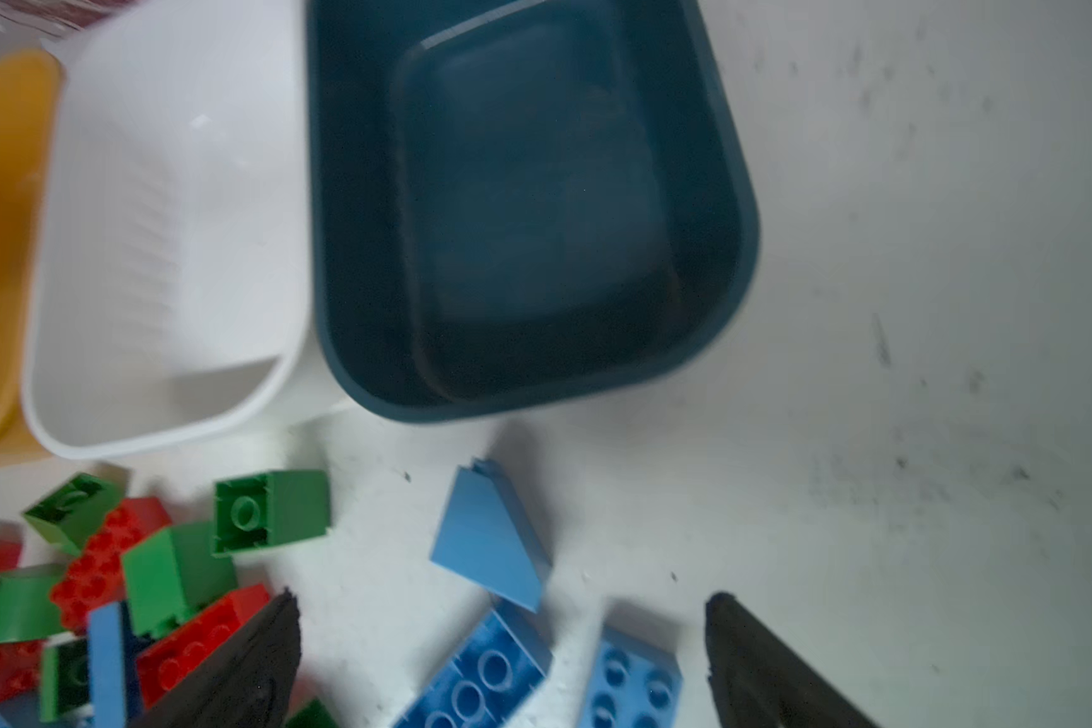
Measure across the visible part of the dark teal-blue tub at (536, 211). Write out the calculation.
Actual size ≈ 16.7 cm
Edges: (313, 212), (754, 200)
Size in pixels = √((754 - 313)² + (212 - 200)²) = 441 px
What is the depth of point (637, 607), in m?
0.182
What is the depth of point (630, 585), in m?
0.184
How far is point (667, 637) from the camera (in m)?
0.177
